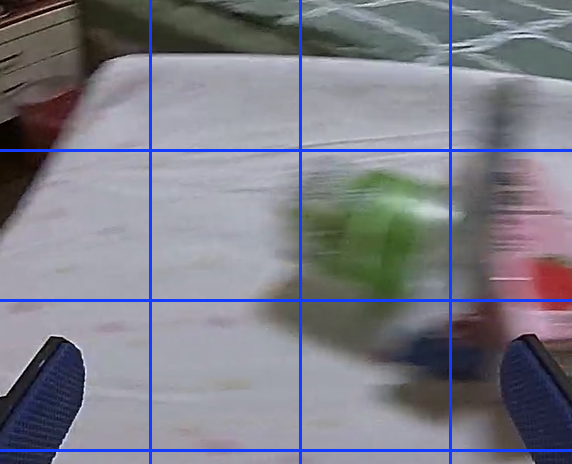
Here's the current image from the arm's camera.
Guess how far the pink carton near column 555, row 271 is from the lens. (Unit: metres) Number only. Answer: 0.192
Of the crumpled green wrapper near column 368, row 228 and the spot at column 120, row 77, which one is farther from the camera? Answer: spot at column 120, row 77
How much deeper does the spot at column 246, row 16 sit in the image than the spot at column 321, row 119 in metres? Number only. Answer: 0.840
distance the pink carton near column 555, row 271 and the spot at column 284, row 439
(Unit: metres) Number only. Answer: 0.124
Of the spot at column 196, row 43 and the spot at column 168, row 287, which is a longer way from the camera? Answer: spot at column 196, row 43
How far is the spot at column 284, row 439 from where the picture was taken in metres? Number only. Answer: 0.189
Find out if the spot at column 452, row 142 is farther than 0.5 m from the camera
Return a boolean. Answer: false
